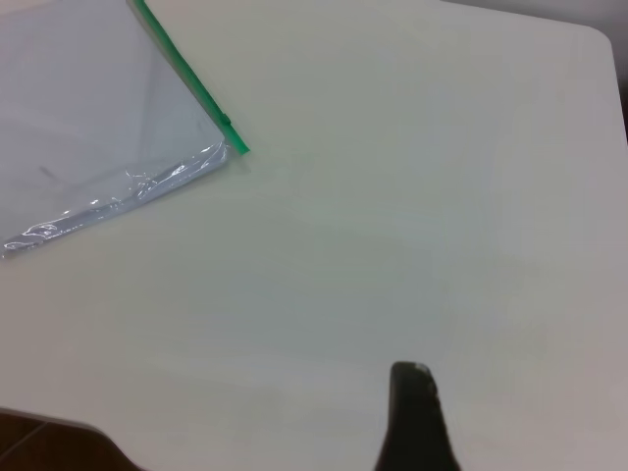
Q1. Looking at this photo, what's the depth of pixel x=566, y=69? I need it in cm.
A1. 66.8

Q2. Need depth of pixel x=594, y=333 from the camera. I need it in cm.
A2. 50.7

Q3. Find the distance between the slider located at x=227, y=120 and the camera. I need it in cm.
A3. 59.6

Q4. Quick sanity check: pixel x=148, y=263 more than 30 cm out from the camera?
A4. yes

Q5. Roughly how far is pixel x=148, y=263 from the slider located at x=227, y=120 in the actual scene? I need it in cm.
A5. 17.1

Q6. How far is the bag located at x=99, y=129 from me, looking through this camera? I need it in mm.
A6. 584

